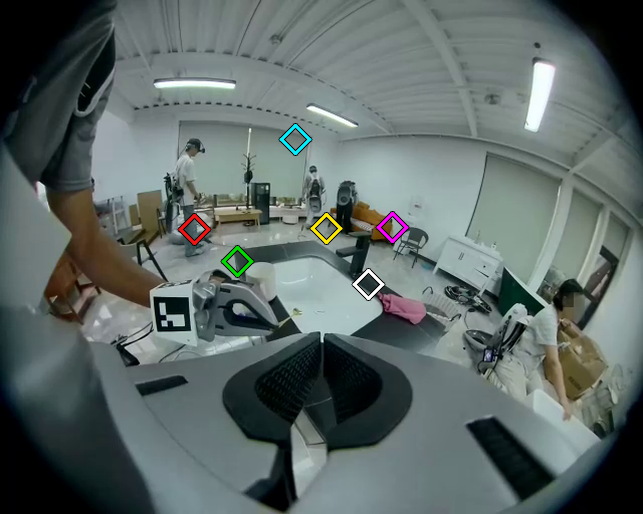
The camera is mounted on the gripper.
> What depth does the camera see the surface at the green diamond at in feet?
2.0 ft
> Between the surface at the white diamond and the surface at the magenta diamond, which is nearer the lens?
the surface at the white diamond
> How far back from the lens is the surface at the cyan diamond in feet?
11.5 ft
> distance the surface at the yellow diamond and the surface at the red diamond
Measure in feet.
9.5 ft
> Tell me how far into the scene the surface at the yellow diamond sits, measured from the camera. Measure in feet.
12.8 ft
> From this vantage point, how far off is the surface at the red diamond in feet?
5.9 ft
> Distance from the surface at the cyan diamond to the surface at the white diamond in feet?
15.0 ft
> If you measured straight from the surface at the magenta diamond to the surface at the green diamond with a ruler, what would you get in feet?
11.9 ft
